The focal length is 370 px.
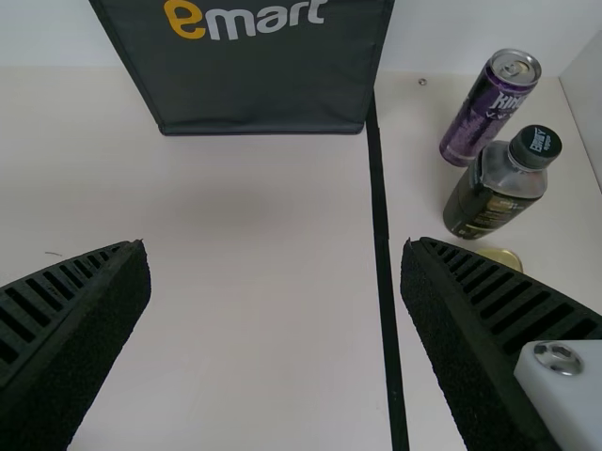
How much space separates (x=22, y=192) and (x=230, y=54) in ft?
1.128

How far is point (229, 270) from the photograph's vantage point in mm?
449

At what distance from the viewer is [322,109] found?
0.494 meters

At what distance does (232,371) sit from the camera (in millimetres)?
400

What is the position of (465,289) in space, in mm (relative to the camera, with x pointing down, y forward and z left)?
(15, 88, -39)

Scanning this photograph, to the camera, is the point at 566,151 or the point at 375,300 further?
the point at 566,151

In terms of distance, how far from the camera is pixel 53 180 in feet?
1.631

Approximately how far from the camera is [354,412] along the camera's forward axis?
38.6 centimetres

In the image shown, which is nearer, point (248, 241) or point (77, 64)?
point (248, 241)

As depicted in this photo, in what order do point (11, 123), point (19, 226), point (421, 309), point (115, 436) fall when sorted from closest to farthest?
point (421, 309)
point (115, 436)
point (19, 226)
point (11, 123)

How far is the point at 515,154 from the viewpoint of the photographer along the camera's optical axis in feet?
1.126

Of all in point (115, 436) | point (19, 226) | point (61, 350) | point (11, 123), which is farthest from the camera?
point (11, 123)

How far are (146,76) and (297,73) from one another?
17.4 centimetres

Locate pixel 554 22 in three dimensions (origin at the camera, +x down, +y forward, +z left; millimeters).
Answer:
(-285, 513, -355)

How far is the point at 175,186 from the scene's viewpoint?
1.631ft

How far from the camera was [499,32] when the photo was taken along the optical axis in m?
0.528

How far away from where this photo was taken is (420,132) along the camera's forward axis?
54.2 centimetres

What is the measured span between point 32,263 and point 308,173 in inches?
14.38

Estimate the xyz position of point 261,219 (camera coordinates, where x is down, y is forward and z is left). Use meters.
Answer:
(-0.007, 0.479, 0.051)

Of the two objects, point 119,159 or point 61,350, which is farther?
point 119,159

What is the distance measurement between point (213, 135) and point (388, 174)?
0.255 m

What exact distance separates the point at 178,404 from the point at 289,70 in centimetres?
38.5

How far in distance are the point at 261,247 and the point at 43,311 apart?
385 mm
